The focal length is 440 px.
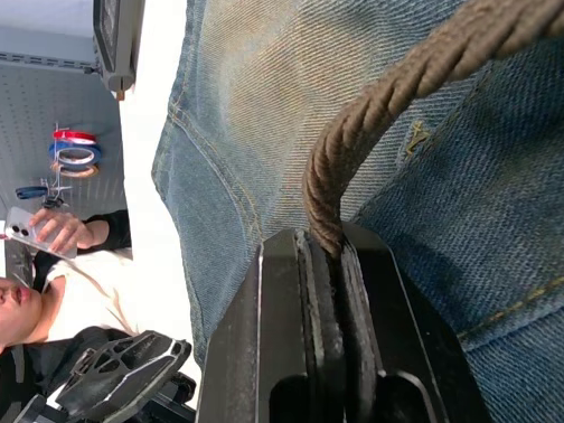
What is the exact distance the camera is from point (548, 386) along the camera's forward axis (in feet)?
0.246

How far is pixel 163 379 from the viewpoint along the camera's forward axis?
0.145 m

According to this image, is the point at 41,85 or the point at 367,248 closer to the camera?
the point at 367,248

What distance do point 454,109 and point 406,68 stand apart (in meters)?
0.026

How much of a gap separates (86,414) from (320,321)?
141 mm

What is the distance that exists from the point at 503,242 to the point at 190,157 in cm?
18.5

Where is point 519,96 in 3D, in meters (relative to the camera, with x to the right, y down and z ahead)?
(0.041, -0.020, 0.073)

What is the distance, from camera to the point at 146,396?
15.0 cm

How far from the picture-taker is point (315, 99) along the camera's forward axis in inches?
5.08

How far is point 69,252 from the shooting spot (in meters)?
0.865

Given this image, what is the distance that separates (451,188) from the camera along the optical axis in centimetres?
8.8

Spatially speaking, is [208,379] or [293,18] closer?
[208,379]

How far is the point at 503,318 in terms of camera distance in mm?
81

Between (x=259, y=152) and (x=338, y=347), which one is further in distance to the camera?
(x=259, y=152)

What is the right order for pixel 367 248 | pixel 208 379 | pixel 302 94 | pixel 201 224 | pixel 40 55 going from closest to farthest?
pixel 208 379
pixel 367 248
pixel 302 94
pixel 201 224
pixel 40 55

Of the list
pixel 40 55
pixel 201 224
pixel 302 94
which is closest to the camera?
pixel 302 94

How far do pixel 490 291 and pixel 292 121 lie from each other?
0.082m

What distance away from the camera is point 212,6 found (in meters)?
0.220

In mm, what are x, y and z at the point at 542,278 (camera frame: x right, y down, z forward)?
(46, 12, 75)

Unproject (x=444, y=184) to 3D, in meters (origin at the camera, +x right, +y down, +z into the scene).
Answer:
(0.034, -0.006, 0.089)

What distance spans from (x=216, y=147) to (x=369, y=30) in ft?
0.374

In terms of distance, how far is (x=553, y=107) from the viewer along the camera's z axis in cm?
7.0

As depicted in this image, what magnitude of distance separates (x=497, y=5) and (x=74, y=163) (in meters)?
1.062
